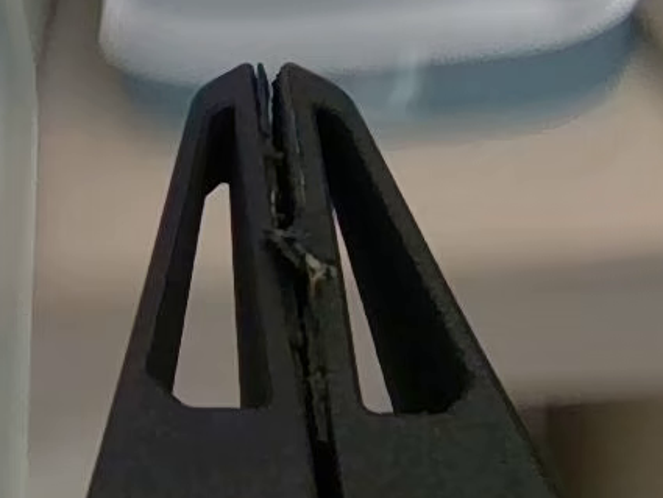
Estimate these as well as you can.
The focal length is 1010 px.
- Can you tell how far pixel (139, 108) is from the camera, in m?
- Roughly 0.623 m
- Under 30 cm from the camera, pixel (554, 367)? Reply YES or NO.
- NO
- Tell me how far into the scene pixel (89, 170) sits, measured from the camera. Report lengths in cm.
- Roughly 58.7 cm
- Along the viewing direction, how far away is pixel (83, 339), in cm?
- Roughly 52.0 cm
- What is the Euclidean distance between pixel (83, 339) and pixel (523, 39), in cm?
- Roughly 29.1 cm
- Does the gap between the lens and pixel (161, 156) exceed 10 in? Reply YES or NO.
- YES
